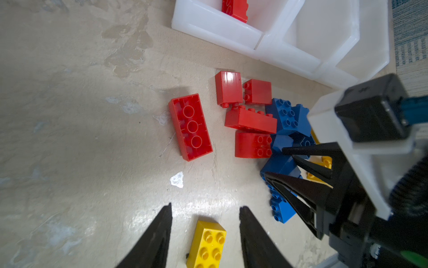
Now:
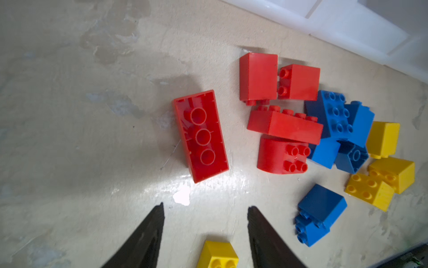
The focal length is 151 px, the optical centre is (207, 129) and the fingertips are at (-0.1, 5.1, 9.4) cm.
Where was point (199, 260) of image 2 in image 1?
[193, 239]
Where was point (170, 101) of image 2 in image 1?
[167, 103]
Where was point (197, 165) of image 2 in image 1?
[189, 148]
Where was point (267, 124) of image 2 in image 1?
[237, 117]
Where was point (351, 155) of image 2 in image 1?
[303, 144]
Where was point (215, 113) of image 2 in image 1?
[200, 110]
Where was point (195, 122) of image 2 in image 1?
[187, 115]
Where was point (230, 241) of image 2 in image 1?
[218, 221]
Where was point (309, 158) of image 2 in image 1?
[271, 146]
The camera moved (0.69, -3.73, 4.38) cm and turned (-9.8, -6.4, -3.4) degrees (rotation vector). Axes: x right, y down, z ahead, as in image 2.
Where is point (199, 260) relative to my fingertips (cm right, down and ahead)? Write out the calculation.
Match in image 1: (193, 239)
Lens distortion: small
With the camera's turn undone = (193, 239) rotated by (9.8, 6.4, 3.4) degrees = (205, 203)
Shift in y = 203 - 260 = -57 px
Pixels from centre = 203 - 129 = 74 px
Depth = (focal length × move down - pixels from centre × move ahead) / shift = (151 × (-3.73) - 74 × 4.38) / (-57) = (-563.23 - 324.12) / (-57) = -887.35 / (-57) = 15.6 cm
Right of the camera ≈ -0.8 cm
Down from the camera ≈ 12.7 cm
Offset = (right, down, depth) - fingertips = (-0.8, 12.7, 15.6) - (-0.1, 5.1, 9.4) = (-0.7, 7.6, 6.2) cm
Between the fingers? no
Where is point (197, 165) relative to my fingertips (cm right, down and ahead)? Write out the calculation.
Match in image 1: (189, 148)
Lens distortion: small
With the camera's turn undone = (189, 148) rotated by (9.8, 6.4, 3.4) degrees = (206, 121)
Shift in y = 121 - 165 = -44 px
Pixels from centre = 121 - 129 = -8 px
Depth = (focal length × move down - pixels from centre × move ahead) / shift = (151 × (-3.73) - (-8) × 4.38) / (-44) = (-563.23 - (-35.04)) / (-44) = -528.19 / (-44) = 12.0 cm
Right of the camera ≈ -0.8 cm
Down from the camera ≈ 2.6 cm
Offset = (right, down, depth) - fingertips = (-0.8, 2.6, 12.0) - (-0.1, 5.1, 9.4) = (-0.7, -2.5, 2.6) cm
Between the fingers? no
